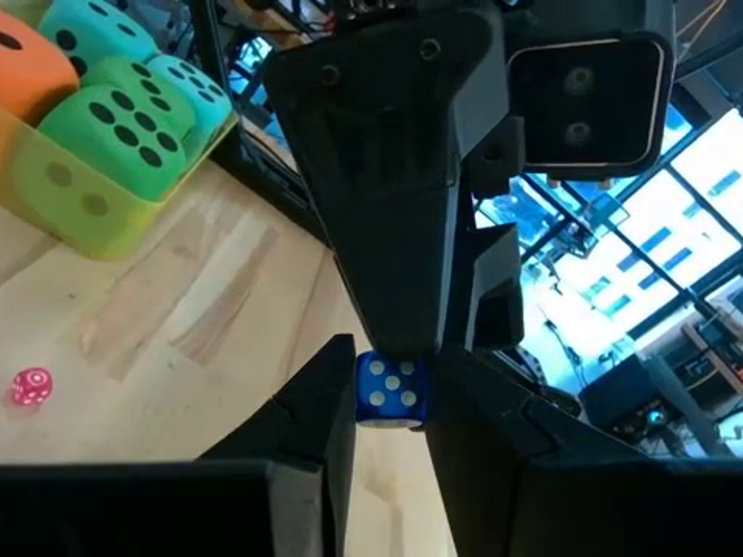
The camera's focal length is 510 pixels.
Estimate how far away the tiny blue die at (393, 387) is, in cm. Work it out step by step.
Real span ≈ 1.2 cm
Endpoints: (393, 361), (393, 424)
Apparent span = 424 - 361 = 63 px
Depth = focal length × real span / apparent span = 510 × 1.2 / 63 = 9.7 cm
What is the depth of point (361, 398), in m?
0.097
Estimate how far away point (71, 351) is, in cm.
28.8
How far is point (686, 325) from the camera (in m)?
3.513
